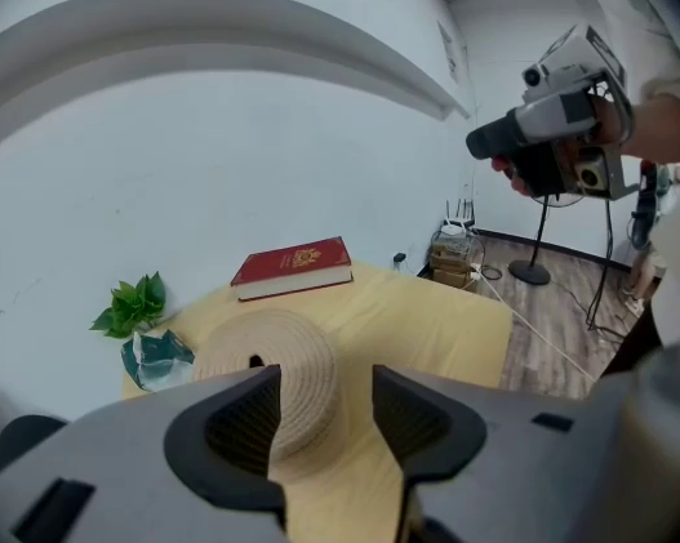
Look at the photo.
When the spot at pixel (497, 154) and the spot at pixel (481, 343) are compared by distance to the camera, the closer is the spot at pixel (497, 154).
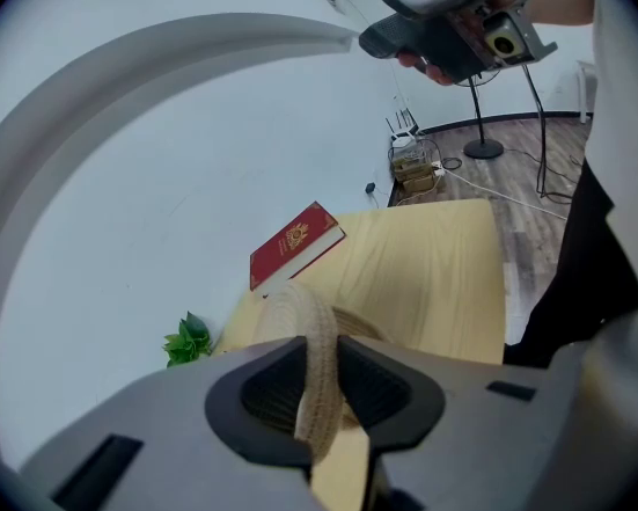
When the spot at pixel (312, 279) and the spot at pixel (354, 104) are compared by distance to the camera, the closer is the spot at pixel (312, 279).
